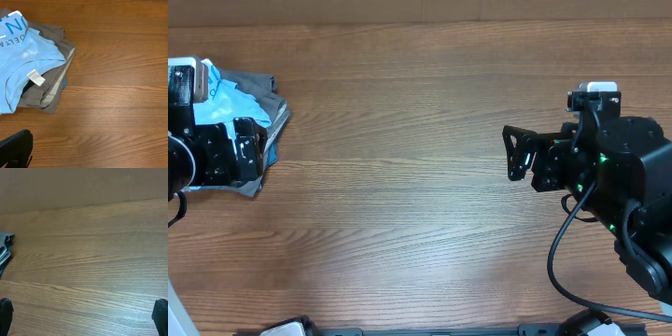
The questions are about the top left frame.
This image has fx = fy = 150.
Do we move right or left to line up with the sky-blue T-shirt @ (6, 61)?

Left

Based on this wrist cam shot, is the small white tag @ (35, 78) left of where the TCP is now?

Yes

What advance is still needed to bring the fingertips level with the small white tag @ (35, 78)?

30.6cm

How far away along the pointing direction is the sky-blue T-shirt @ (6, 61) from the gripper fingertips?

29.9cm

